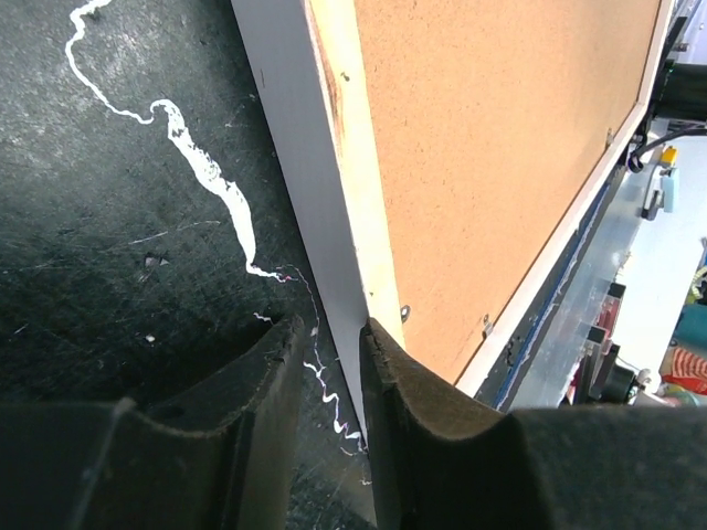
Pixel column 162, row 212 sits 10.0 cm from the camera.
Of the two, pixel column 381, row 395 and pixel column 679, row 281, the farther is pixel column 679, row 281.
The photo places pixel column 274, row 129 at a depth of 11.3 cm.
